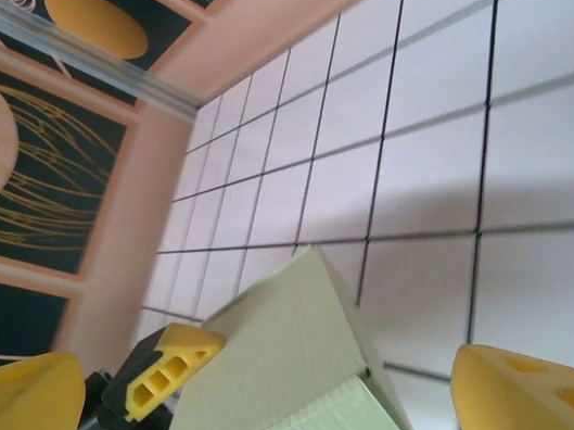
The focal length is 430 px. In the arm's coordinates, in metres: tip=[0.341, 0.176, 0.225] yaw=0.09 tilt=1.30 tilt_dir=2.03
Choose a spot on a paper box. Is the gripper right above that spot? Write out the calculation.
Paper box: pixel (295, 394)
Spot straight below the gripper: right of the picture
Offset right in the picture ≈ -0.051 m
Offset up in the picture ≈ 0.015 m
Picture right, in the arm's axes = (cos(yaw), sin(yaw)) = (cos(0.09), sin(0.09)) = (0.996, 0.090)
Picture up, in the arm's axes = (-sin(yaw), cos(yaw)) = (-0.090, 0.996)
Move = offset right × picture right + offset up × picture up = -0.051 × (0.996, 0.090) + 0.015 × (-0.090, 0.996) = (-0.052, 0.010) m
Target = tip + move = (0.341, 0.176) + (-0.052, 0.010) = (0.289, 0.186) m
Distance to move = √((-0.052)² + 0.010²) = 0.053 m
Lined up (within 0.02 m)? 0.053 ≥ 0.02, so no
